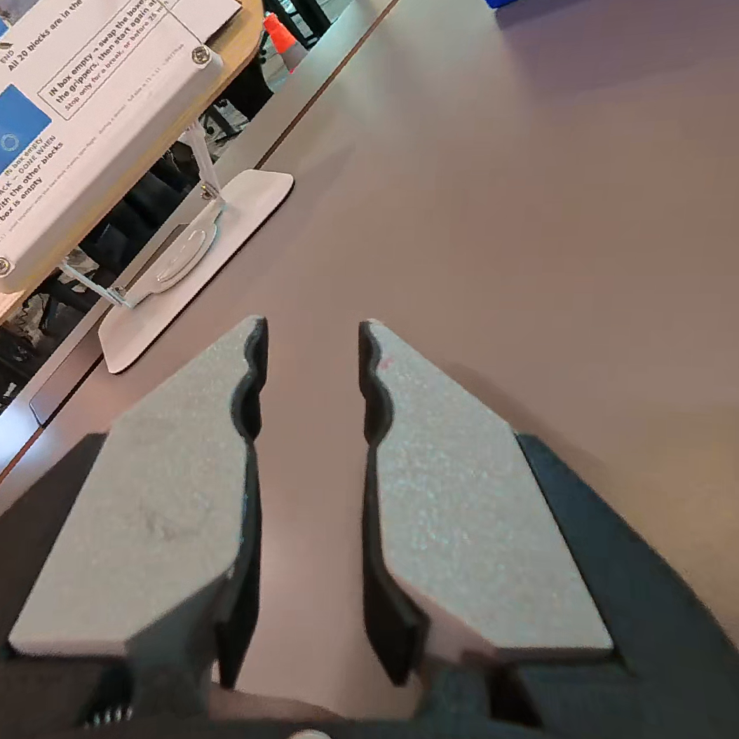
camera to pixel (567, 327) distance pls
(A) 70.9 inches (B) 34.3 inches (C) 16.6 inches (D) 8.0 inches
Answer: D
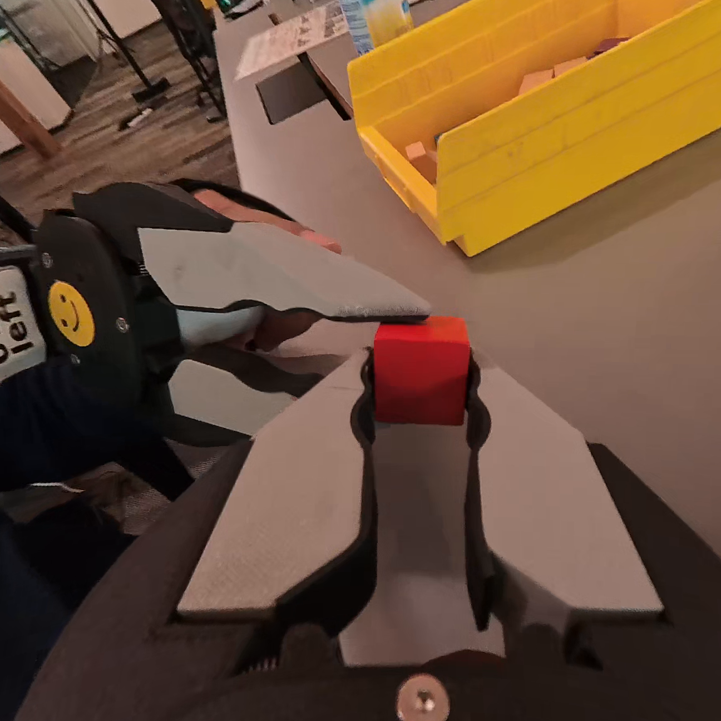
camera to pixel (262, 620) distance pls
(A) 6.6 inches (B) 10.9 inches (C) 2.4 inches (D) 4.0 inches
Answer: C
